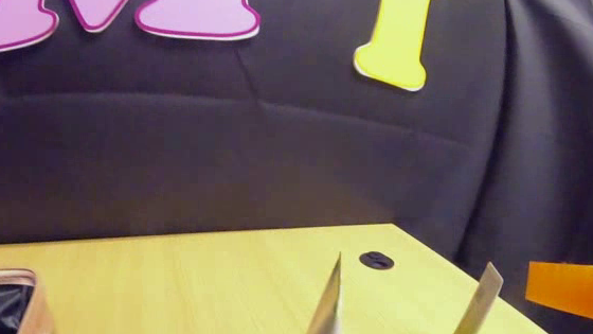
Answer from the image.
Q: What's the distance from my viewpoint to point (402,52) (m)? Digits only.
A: 0.503
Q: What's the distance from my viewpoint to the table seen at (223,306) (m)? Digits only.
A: 0.334
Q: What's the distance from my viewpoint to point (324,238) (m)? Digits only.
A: 0.539
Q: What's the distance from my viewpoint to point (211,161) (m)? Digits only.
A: 0.443
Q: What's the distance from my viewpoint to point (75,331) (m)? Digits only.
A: 0.241
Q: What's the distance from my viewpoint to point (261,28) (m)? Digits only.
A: 0.401
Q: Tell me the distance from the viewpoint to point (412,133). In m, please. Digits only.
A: 0.569
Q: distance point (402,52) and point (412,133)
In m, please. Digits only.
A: 0.159
